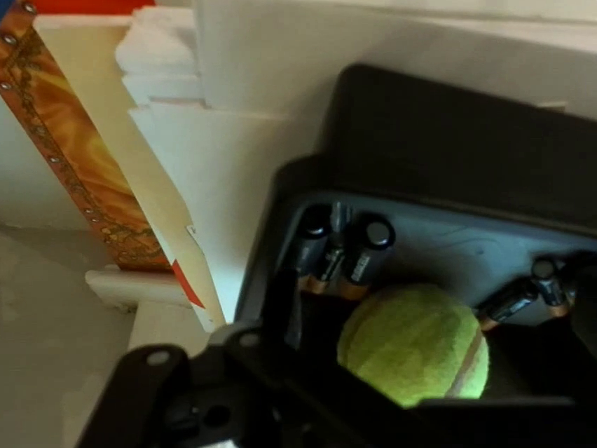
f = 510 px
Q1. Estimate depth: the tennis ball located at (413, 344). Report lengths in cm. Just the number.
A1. 19.5

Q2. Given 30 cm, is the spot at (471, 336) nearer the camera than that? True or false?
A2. true

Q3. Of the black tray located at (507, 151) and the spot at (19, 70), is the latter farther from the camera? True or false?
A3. true

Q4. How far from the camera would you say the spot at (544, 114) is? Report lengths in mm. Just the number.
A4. 132

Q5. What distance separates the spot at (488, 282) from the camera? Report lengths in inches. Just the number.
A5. 8.5

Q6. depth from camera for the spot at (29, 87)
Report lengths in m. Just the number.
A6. 0.245

